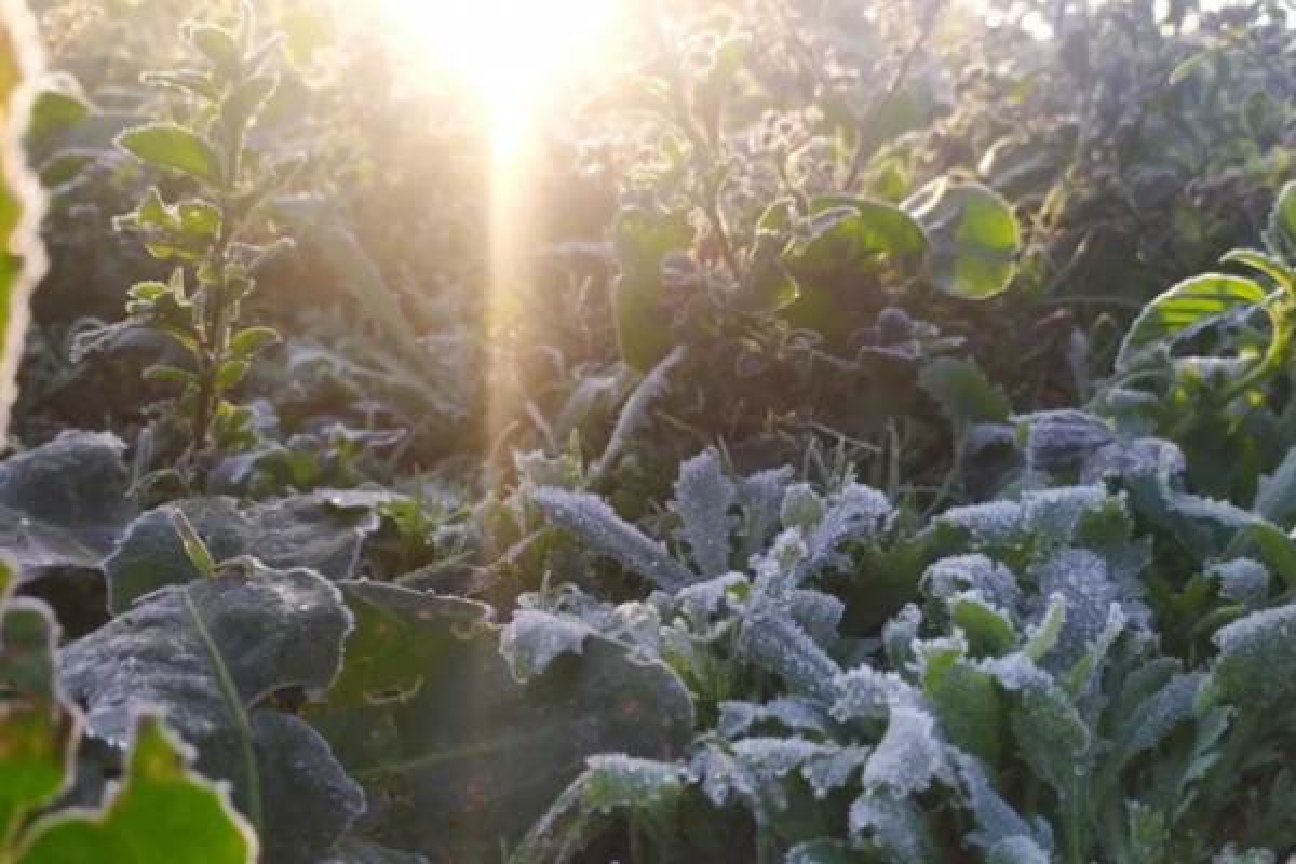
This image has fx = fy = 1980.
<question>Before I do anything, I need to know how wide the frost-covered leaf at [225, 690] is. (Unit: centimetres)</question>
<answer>6.3 centimetres.</answer>
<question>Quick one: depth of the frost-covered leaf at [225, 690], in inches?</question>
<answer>16.2 inches.</answer>
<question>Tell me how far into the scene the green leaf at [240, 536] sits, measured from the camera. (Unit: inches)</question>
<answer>18.9 inches.</answer>
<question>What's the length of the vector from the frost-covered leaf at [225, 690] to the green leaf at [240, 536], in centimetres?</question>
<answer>7.5 centimetres.</answer>
